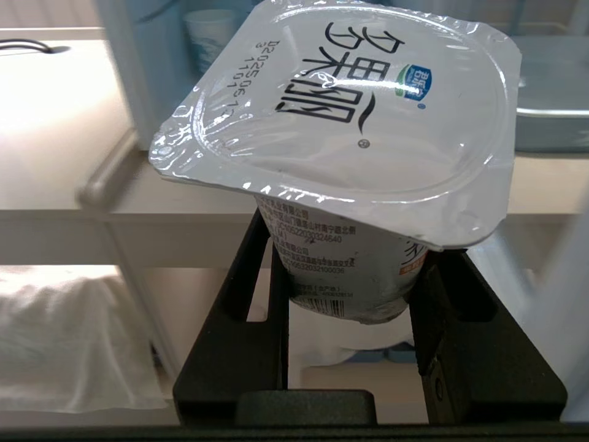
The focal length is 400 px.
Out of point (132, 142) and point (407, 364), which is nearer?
point (132, 142)

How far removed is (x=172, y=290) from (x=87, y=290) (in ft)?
0.676

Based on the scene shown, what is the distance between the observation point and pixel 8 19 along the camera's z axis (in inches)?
39.12

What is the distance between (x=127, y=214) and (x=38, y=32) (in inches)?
32.30

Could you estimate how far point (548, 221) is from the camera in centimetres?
44.0

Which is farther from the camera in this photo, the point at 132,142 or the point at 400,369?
the point at 400,369

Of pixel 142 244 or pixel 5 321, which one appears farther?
pixel 5 321

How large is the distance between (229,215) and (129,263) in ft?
0.568

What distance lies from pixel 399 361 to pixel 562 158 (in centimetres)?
50.2

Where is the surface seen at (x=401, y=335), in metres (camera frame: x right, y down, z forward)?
(0.202, 0.216, 0.750)

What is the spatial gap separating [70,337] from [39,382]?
13.0 centimetres

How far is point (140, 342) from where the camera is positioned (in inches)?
31.31

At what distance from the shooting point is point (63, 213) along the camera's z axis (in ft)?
1.540

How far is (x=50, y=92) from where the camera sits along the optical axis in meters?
0.741

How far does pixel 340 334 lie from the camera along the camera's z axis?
2.471ft

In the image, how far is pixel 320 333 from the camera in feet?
2.467

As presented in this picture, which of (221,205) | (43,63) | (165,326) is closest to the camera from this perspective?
(221,205)

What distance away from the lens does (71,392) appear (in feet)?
2.620

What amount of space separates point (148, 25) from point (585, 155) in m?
0.577

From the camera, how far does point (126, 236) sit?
0.490m

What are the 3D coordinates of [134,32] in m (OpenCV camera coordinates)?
(-0.176, -0.206, 0.447)

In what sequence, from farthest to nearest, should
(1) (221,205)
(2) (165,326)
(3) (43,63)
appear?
1. (3) (43,63)
2. (2) (165,326)
3. (1) (221,205)

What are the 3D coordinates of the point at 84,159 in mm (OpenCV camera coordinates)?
(-281, -82, 548)
